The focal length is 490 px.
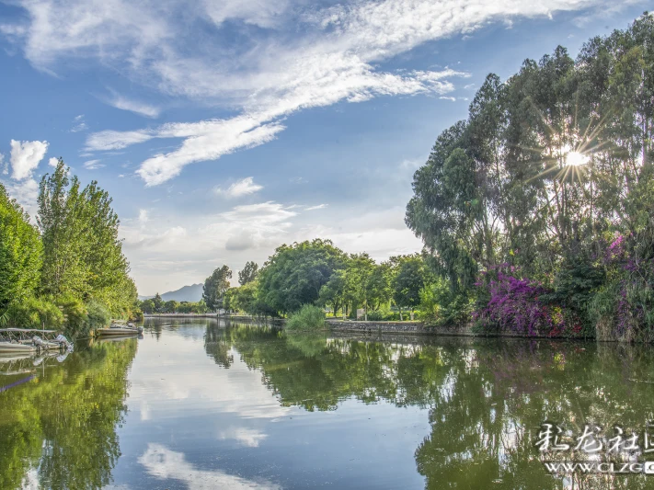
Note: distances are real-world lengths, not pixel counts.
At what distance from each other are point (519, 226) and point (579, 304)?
5.66 metres

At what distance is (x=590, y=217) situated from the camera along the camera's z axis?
2600cm

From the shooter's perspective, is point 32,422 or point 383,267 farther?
point 383,267

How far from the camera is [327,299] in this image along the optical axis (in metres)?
53.7

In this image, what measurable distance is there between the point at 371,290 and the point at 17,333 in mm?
30553

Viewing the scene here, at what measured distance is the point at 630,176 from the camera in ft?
76.0

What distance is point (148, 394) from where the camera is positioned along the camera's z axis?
13.5m

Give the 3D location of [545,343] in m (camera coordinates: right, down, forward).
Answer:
(11.71, 5.27, 26.70)

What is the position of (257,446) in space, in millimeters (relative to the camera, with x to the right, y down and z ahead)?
(-1175, 3382, 8273)

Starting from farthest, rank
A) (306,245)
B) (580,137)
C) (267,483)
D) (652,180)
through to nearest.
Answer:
(306,245)
(580,137)
(652,180)
(267,483)

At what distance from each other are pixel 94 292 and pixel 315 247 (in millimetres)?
26627

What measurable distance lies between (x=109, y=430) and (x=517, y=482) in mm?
7315

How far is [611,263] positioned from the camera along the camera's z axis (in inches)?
1025

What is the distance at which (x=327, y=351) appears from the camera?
26.8 metres

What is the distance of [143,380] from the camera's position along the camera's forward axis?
16.5 meters

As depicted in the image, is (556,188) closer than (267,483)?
No

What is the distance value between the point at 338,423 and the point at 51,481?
201 inches

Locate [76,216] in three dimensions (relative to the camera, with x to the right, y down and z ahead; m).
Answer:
(-21.11, -2.41, 41.24)

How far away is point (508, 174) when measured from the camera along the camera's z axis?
105 ft

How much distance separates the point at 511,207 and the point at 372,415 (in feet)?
73.9

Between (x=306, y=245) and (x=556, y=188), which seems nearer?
(x=556, y=188)

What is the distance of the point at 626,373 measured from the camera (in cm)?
1469

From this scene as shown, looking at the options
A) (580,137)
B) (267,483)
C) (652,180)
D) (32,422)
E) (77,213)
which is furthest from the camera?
(77,213)
